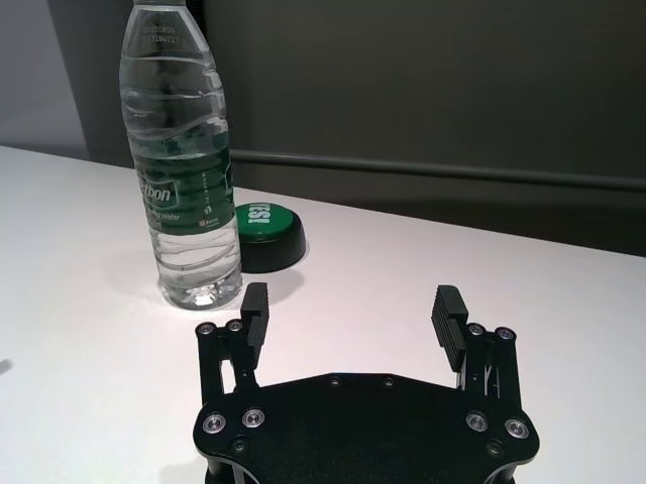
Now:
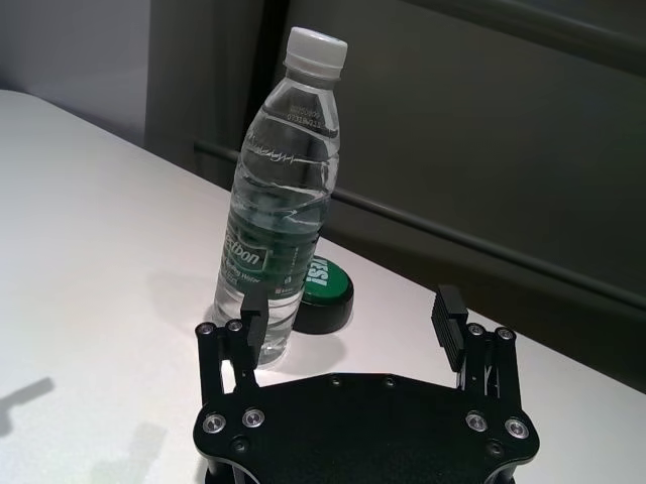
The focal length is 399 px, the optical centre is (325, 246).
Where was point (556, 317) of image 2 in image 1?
[546, 226]
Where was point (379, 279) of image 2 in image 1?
[334, 215]
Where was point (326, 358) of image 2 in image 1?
[284, 290]
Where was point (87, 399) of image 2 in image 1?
[45, 368]
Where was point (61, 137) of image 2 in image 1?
[3, 170]
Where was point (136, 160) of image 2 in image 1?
[81, 173]
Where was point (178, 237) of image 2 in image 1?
[128, 224]
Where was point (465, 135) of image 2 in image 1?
[405, 72]
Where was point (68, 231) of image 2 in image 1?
[17, 243]
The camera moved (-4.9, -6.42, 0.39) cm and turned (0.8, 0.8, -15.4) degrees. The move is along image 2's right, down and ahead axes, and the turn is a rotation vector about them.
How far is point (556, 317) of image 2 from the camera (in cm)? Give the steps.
Match in image 1: (546, 226)
Lens distortion: small
Without the rotation = (546, 226) rotated by (-0.8, -0.8, 15.4) degrees = (536, 290)
Disparity in y = 290 − 317 = -27 px
Pixels from centre = 290 − 246 = 44 px
Depth = (focal length × move down − pixels from centre × move ahead) ÷ disparity = (399 × (-6.42) − 44 × 0.39) ÷ (-27) = (-2561.58 − 17.16) ÷ (-27) = -2578.74 ÷ (-27) = 95.5 cm
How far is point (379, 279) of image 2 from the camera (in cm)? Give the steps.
Match in image 1: (334, 215)
Lens distortion: small
Without the rotation = (334, 215) rotated by (-0.8, -0.8, 15.4) degrees = (336, 223)
Disparity in y = 223 − 279 = -56 px
Pixels from centre = 223 − 246 = -23 px
Depth = (focal length × move down − pixels from centre × move ahead) ÷ disparity = (399 × (-6.42) − (-23) × 0.39) ÷ (-56) = (-2561.58 − (-8.97)) ÷ (-56) = -2552.61 ÷ (-56) = 45.6 cm
